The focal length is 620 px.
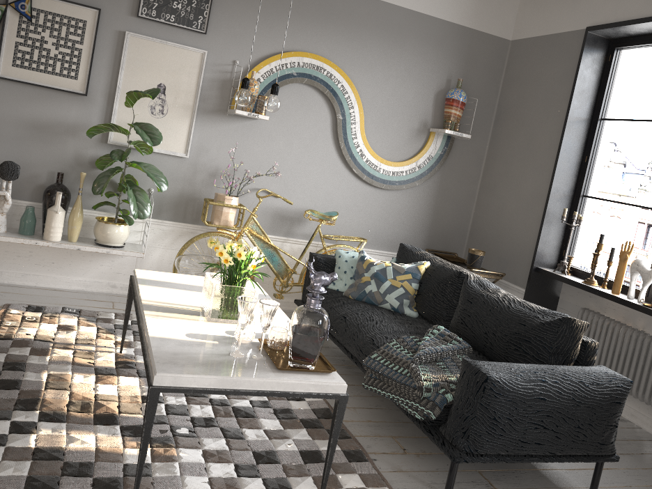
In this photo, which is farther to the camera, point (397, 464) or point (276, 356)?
point (397, 464)

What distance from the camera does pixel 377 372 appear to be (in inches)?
124

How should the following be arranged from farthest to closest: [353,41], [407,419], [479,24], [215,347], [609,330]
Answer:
[479,24], [353,41], [609,330], [407,419], [215,347]

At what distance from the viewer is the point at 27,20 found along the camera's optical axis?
4.06 meters

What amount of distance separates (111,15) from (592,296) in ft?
13.1

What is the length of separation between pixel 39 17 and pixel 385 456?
3528mm

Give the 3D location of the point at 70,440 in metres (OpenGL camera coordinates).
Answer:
(-1.02, -0.78, -2.51)

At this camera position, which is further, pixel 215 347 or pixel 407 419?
pixel 407 419

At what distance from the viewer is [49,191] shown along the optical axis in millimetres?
4194

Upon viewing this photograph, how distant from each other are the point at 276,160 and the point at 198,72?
893 millimetres

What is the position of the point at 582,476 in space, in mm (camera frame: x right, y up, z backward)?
(1293, -1164, -3166)

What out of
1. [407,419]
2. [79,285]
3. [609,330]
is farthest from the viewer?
[79,285]

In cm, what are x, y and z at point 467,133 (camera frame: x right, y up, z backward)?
(125, 98, -540)

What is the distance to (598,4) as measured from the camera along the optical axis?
4.43m

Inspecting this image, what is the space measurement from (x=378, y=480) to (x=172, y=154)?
9.33 feet

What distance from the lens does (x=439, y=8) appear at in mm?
5057

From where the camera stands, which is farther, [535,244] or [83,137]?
[535,244]

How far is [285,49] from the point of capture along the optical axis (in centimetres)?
470

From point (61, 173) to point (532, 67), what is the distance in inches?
148

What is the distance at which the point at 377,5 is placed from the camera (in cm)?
487

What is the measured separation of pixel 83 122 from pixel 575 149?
3614mm

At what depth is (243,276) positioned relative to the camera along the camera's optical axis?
2810 millimetres

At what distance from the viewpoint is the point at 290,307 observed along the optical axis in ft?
16.9
